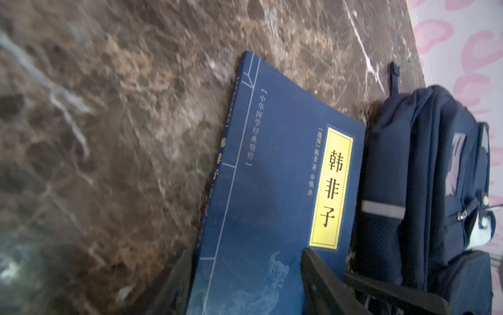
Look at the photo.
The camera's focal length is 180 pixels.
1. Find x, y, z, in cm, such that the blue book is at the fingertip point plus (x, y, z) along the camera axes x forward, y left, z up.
(2.9, -2.7, 2.7)
